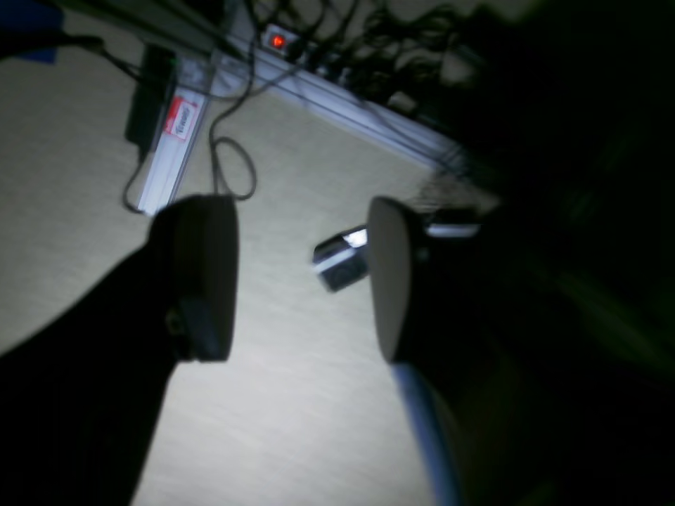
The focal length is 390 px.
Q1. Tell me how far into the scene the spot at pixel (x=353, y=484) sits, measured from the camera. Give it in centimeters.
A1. 118.7 cm from the camera.

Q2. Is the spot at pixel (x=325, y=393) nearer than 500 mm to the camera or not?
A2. no

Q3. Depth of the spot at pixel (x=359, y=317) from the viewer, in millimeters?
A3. I'd say 994 mm.

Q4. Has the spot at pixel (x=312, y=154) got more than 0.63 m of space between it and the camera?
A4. yes

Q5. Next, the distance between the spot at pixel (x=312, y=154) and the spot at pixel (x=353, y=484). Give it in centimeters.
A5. It's about 99.1 cm.

